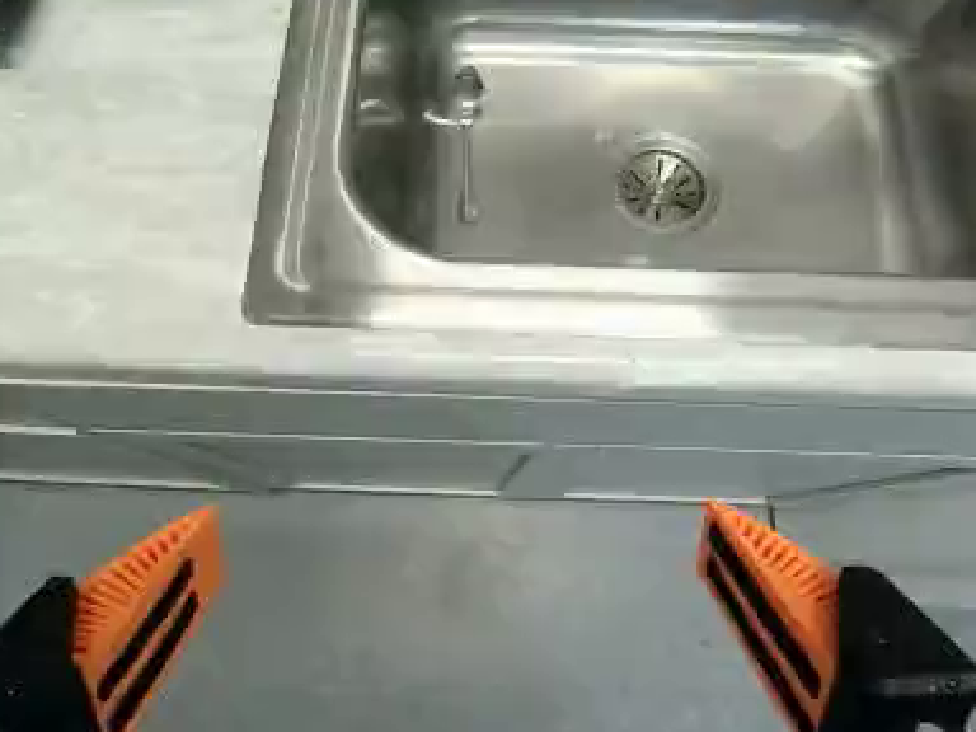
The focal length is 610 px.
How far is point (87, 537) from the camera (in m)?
1.116
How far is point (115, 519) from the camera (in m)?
1.126
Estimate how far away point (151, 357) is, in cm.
34.4
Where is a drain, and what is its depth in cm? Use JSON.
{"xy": [667, 194], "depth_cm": 60.5}
